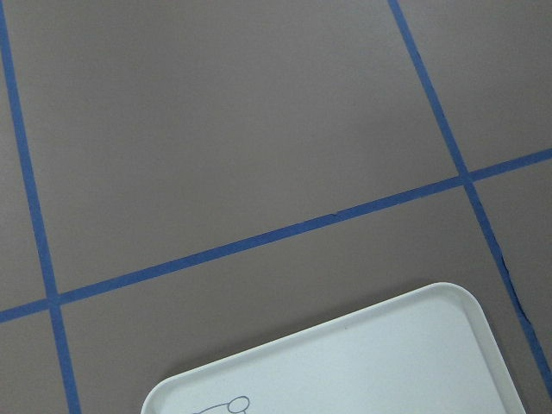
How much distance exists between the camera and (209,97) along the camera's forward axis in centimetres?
40.0

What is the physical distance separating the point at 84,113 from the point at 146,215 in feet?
0.399

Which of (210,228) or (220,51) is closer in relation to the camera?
(210,228)

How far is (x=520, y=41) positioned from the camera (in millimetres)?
420

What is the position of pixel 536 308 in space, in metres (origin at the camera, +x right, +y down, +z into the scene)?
(0.239, 0.091, 0.366)

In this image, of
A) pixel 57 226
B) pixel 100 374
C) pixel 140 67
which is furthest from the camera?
pixel 140 67

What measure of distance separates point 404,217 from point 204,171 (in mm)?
196

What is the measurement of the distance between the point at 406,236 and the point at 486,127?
5.53 inches

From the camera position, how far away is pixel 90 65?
404 millimetres

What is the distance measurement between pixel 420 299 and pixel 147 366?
0.249 metres

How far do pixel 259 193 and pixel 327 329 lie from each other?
0.457 ft

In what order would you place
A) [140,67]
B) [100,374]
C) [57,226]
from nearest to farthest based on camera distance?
1. [100,374]
2. [57,226]
3. [140,67]

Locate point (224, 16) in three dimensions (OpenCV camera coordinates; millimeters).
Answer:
(-54, -201, 418)

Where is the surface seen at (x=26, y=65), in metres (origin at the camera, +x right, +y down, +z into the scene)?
(-0.252, -0.145, 0.403)

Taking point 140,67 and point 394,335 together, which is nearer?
point 394,335

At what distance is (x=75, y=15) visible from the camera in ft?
1.361

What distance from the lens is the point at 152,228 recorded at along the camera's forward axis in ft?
1.225

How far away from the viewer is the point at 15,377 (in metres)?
0.345

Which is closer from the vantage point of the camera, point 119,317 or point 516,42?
point 119,317

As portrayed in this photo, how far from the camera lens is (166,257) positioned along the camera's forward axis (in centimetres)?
36.8

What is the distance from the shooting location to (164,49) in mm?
409

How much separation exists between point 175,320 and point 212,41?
27.8cm

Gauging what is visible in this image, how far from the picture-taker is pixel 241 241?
373 mm
